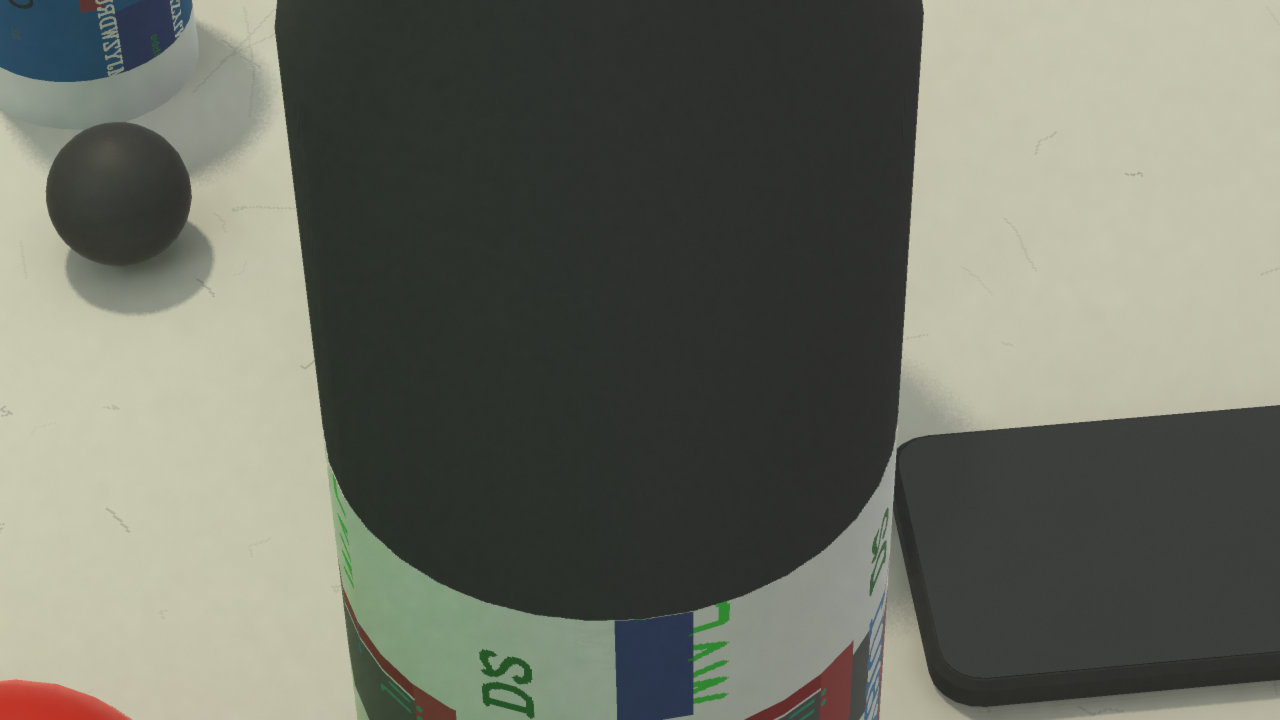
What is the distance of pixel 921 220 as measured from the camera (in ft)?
2.435

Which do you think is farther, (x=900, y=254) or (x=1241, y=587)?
(x=1241, y=587)

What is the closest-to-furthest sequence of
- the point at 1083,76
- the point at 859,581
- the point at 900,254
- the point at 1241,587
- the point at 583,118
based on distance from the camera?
the point at 583,118, the point at 900,254, the point at 859,581, the point at 1241,587, the point at 1083,76

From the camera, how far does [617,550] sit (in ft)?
1.453

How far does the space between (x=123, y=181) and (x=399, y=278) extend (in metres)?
0.307

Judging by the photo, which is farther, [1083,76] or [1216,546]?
[1083,76]

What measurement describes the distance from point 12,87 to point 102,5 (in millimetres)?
37

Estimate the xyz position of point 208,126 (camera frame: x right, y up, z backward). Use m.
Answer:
(-0.105, 0.057, -0.770)

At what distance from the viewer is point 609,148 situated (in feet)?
1.299

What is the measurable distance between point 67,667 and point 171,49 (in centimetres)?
18.3

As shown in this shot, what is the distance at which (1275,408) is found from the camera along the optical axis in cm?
68.6

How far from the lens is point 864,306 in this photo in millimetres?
435

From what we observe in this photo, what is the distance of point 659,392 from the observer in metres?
0.422

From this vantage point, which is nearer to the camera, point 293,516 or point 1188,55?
point 293,516

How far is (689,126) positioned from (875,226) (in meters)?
0.041

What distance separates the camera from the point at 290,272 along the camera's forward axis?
732 millimetres

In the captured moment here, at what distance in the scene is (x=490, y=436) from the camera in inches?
16.95

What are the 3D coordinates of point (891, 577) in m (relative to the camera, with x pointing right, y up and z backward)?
(0.053, -0.046, -0.664)

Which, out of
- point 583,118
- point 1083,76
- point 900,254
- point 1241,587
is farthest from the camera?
point 1083,76

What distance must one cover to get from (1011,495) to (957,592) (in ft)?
0.099

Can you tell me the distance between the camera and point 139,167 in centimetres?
71.3

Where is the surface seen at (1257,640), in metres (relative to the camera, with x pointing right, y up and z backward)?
(0.125, -0.057, -0.640)

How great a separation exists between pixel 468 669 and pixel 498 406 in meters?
0.059
